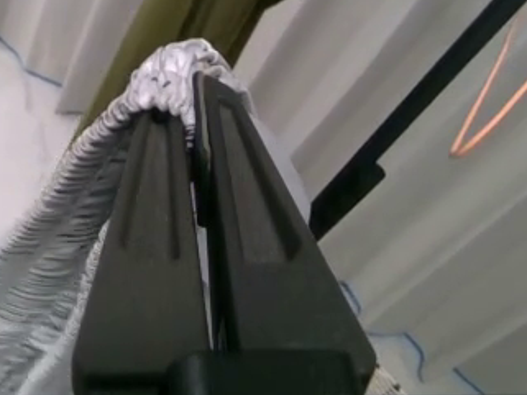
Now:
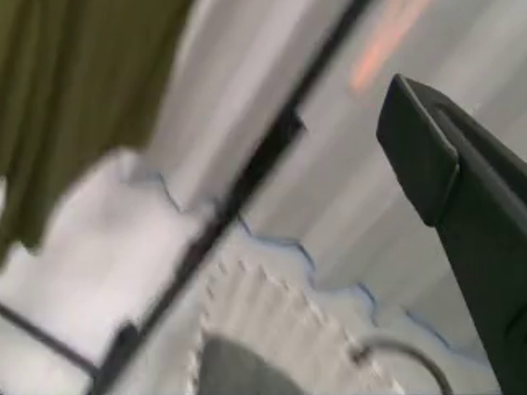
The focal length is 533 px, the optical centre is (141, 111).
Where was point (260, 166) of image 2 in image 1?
[330, 209]
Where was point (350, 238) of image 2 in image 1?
[403, 286]
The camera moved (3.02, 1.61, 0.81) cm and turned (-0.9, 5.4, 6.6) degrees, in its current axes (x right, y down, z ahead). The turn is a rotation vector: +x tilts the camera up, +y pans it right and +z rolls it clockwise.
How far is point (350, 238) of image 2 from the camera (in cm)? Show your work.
In image 1: (403, 286)
Lens distortion: small
Corrected for the turn = (403, 286) rotated by (0.9, -5.4, -6.6) degrees = (359, 243)
Shift in x = 359 - 350 = 9 px, too small to triangulate
Depth by eye: about 131.1 cm
